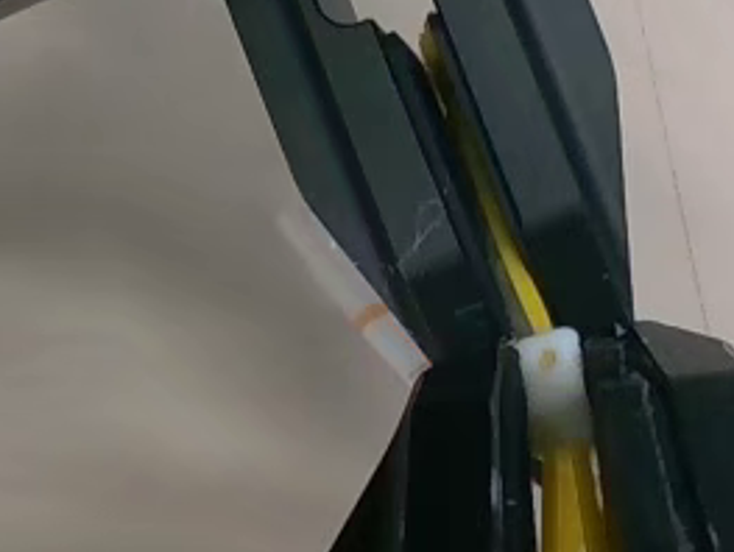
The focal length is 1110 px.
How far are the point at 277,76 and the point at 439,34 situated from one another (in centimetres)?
1.9

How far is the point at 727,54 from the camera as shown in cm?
40.8

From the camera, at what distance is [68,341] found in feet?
0.680

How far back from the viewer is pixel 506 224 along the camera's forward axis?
0.116 m

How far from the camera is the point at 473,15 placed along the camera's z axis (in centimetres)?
11.6

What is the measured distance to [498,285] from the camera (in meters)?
0.114

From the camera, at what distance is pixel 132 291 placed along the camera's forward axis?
0.219 meters

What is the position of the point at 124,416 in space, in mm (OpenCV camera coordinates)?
(-44, 26, 207)

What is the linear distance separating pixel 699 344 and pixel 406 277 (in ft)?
0.122

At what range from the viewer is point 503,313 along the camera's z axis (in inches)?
4.47

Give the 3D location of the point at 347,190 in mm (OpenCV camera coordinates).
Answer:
(-2, -9, 119)

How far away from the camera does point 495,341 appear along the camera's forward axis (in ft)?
0.370

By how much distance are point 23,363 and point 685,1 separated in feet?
0.985

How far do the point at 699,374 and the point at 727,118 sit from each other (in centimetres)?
33.0

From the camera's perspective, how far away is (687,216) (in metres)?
0.340

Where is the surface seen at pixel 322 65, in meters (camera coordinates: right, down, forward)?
(-0.005, -0.023, 0.120)
